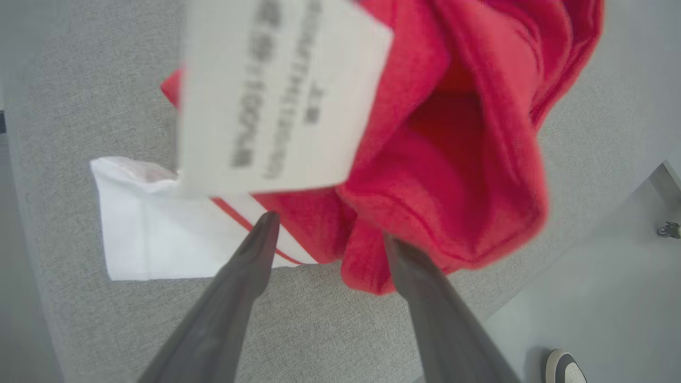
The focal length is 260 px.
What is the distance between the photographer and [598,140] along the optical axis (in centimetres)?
21.5

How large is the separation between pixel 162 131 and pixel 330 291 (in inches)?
5.29

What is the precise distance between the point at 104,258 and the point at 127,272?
0.016m

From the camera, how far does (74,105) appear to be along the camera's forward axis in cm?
14.3

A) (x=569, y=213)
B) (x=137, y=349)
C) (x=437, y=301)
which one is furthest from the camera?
(x=569, y=213)

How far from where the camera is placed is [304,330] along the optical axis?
0.144 m

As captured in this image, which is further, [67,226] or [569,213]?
[569,213]

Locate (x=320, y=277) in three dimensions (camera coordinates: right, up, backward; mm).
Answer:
(-12, -38, -150)

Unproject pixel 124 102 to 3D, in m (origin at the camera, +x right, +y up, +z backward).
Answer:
(-0.128, 0.065, -0.146)

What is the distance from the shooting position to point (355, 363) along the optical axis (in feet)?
0.493

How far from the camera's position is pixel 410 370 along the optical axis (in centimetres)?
16.0

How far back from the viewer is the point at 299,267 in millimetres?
148

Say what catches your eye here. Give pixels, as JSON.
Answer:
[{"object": "white sewn label", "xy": [282, 96]}]

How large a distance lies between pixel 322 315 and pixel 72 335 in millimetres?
136

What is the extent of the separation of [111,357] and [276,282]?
9.3 cm

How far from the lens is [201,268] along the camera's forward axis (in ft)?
0.456

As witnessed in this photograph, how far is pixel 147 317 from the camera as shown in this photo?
13.0cm

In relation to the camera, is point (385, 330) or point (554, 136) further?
point (554, 136)
